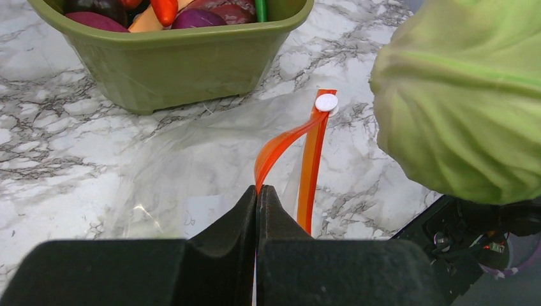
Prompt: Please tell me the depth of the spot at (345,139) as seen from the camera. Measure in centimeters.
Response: Approx. 46.5 centimeters.

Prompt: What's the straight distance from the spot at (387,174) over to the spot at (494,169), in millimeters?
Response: Approx. 380 millimeters.

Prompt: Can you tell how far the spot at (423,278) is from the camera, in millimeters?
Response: Approx. 31 millimeters.

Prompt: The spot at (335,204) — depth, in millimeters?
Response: Approx. 415 millimeters.

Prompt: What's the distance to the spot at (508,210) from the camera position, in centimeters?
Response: Approx. 37.3 centimeters.

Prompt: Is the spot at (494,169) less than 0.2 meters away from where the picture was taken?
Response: Yep.

